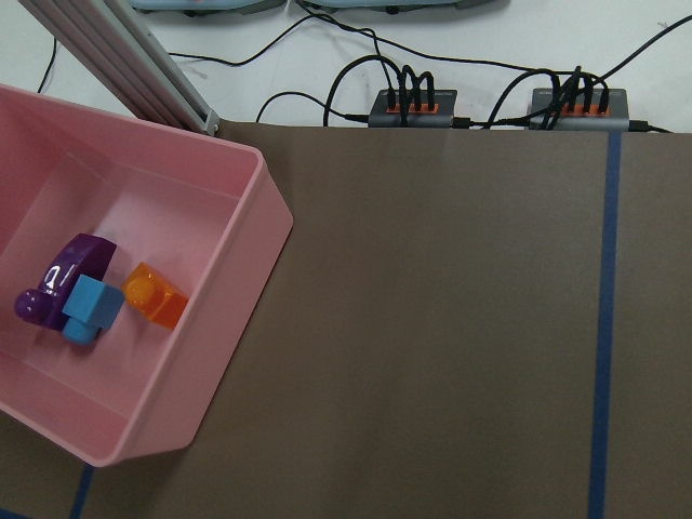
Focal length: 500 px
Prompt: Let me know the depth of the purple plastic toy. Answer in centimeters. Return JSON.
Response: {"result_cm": 46.8}

